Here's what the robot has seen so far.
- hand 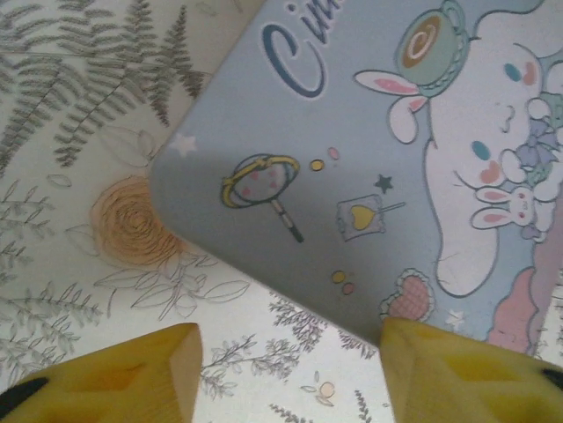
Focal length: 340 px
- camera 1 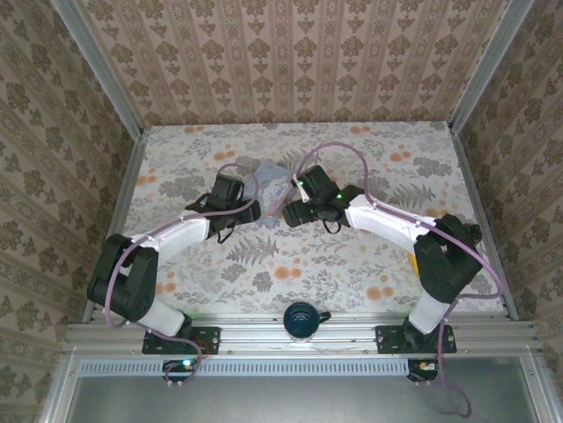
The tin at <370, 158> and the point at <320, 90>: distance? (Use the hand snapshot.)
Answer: 0.024m.
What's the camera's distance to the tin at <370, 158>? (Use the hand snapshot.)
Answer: 0.099m.
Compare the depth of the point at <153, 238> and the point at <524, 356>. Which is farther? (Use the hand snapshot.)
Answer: The point at <153, 238>.
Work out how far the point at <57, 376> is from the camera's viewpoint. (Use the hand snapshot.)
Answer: 0.066m.
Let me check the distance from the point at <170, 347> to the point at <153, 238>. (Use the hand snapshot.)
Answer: 0.082m.
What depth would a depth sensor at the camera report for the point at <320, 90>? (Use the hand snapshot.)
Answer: 0.096m.
